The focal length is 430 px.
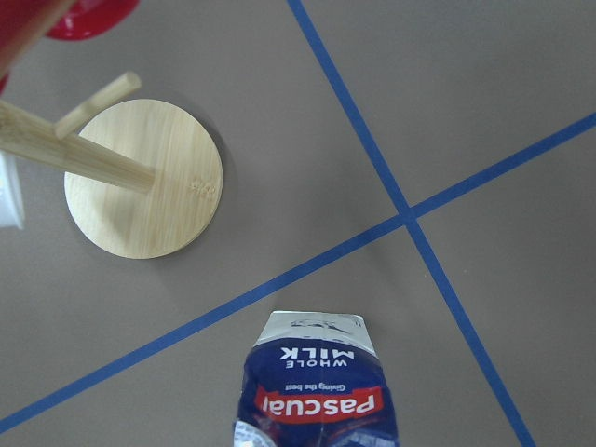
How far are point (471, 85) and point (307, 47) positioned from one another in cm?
13.5

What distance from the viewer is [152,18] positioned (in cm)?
35.9

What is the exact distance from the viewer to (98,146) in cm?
25.9

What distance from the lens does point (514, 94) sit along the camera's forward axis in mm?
345

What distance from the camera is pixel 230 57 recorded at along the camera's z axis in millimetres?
355

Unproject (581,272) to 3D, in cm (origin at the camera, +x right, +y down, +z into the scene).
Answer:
(22.2, 3.6, 33.9)

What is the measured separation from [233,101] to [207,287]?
15.3 centimetres

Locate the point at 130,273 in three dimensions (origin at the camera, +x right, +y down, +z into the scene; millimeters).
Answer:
(-136, 38, 353)

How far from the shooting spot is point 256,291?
13.71 inches

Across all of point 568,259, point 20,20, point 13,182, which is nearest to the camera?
point 20,20

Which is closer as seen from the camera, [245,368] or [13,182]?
[245,368]

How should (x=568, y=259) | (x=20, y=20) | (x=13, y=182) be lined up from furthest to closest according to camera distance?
1. (x=568, y=259)
2. (x=13, y=182)
3. (x=20, y=20)

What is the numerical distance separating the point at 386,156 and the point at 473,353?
170 millimetres

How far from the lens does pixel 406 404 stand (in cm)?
34.1

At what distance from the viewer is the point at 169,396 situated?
34.8 centimetres

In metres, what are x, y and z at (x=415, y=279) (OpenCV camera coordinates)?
(0.093, 0.043, 0.344)

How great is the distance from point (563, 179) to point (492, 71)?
0.103 metres

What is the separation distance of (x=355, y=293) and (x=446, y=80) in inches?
7.33

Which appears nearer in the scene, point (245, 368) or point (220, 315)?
point (245, 368)

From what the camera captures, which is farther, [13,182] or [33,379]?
[33,379]

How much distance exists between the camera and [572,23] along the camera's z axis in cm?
34.5

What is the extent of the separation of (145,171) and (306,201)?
0.413 ft

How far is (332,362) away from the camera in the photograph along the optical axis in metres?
0.207
